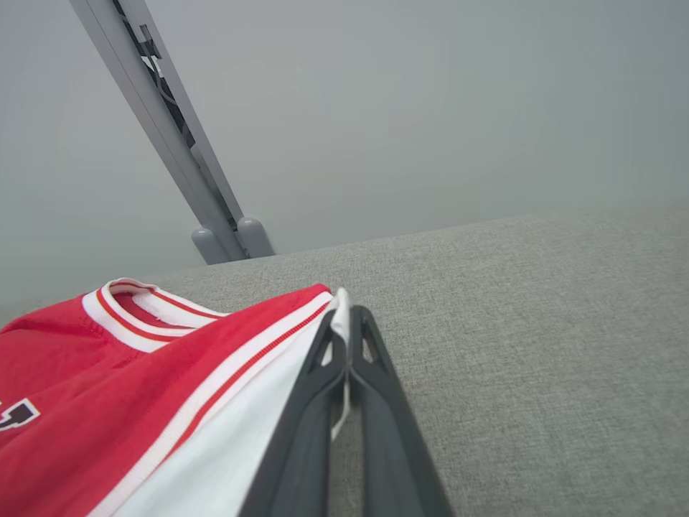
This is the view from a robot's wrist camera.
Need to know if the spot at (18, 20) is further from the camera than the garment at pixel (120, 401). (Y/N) Y
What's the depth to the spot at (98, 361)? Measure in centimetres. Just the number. 17.7
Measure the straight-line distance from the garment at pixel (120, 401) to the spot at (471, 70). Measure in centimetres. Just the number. 44.4
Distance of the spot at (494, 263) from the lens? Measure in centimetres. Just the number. 22.3
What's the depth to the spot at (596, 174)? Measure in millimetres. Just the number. 481
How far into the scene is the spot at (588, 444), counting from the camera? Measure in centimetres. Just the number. 13.3
